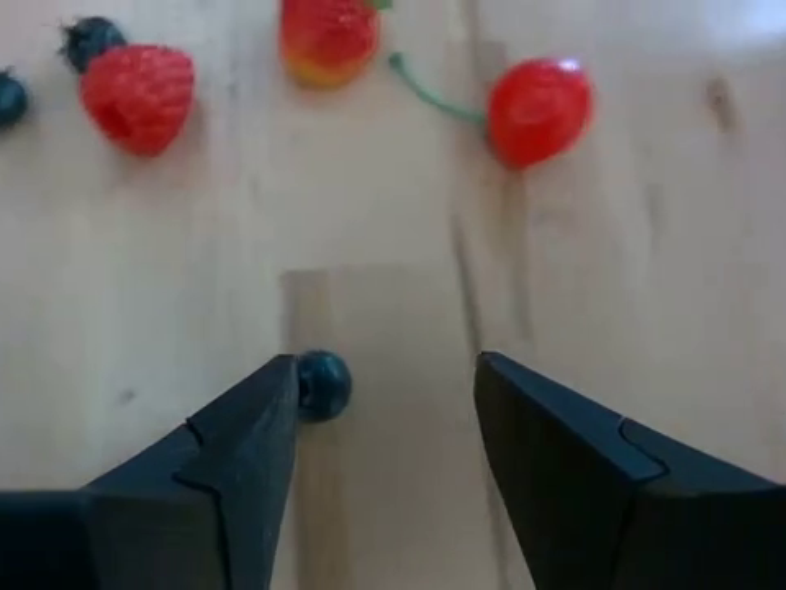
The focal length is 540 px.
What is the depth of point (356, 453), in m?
0.118
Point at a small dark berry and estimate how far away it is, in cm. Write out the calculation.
Pixel: (323, 385)
Opposite edges: (323, 351), (326, 420)
Span in the image = sqrt((326 - 323)^2 + (420 - 351)^2) = 69 px
Actual span: about 1.5 cm
Distance from the camera = focal length * actual span / span in the image = 540 * 1.5 / 69 = 11.7 cm
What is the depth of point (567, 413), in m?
0.079
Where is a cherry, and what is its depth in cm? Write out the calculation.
Pixel: (539, 112)
Opposite edges: (488, 113), (591, 113)
Span in the image = 591 - 488 = 103 px
Actual span: about 2.4 cm
Distance from the camera = focal length * actual span / span in the image = 540 * 2.4 / 103 = 12.6 cm
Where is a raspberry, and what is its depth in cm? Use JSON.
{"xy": [138, 95], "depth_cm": 11.4}
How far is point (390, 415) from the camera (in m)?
0.121
